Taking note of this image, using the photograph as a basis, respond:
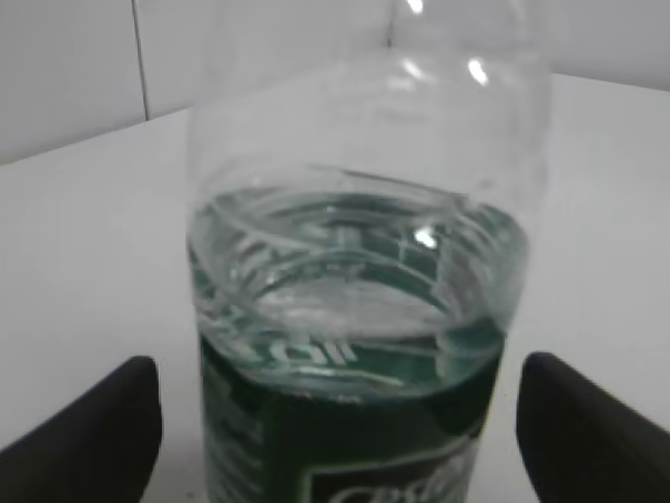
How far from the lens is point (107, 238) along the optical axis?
10.07 inches

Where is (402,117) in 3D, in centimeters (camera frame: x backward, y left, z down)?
(-43.8, -5.4, -10.8)

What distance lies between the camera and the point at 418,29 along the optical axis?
0.64 meters

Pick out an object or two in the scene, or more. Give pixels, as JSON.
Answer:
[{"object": "bottle", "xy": [349, 318]}]

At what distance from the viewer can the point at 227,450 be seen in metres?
0.10

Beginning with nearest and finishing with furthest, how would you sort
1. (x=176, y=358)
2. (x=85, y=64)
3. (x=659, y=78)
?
(x=176, y=358) < (x=85, y=64) < (x=659, y=78)

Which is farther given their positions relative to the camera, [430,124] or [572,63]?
[572,63]

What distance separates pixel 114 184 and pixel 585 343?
0.810 ft

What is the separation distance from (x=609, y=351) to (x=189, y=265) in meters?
0.17

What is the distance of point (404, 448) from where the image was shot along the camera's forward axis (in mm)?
87

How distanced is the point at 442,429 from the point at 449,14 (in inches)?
24.27

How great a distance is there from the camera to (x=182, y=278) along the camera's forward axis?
0.774ft

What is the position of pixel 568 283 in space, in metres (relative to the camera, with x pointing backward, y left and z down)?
(-0.248, -0.104, 0.014)

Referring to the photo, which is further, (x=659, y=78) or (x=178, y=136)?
(x=659, y=78)

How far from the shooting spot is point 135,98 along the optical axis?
393 mm

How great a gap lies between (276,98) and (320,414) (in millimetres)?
419

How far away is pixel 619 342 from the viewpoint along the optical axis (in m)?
0.21

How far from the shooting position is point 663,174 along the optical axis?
36.0 cm
